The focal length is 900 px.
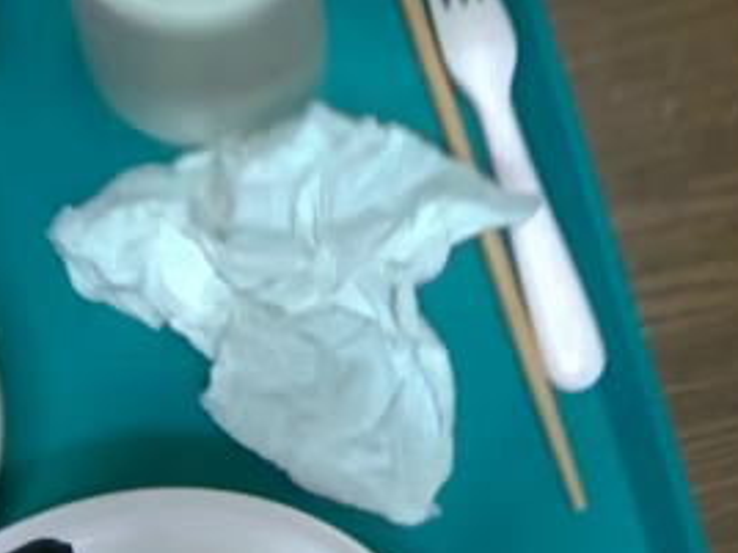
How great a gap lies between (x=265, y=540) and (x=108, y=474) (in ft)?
0.171

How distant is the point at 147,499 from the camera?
0.896 ft

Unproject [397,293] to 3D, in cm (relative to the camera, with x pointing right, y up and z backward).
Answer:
(1.0, -0.5, -28.3)

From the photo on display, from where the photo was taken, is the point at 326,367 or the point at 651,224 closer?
the point at 326,367

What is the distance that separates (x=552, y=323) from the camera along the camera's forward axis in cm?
29.8

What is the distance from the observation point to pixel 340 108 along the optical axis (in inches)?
12.00

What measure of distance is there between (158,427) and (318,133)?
0.343 ft

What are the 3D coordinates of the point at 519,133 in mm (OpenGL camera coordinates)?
(52, 49, -305)

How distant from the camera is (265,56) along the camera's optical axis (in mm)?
247

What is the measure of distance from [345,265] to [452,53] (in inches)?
3.29

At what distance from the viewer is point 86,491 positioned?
289 millimetres

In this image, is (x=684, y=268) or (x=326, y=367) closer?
(x=326, y=367)

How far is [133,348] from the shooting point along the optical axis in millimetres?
294

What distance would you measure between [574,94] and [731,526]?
6.59 inches

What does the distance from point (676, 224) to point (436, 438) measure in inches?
4.61

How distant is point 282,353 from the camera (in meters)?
0.286

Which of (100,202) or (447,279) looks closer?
(100,202)

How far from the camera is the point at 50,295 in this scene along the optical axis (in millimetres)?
293

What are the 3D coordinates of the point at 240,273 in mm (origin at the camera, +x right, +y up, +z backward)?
(-37, 1, -280)

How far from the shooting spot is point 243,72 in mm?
249

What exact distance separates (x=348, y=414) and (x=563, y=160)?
0.364 feet
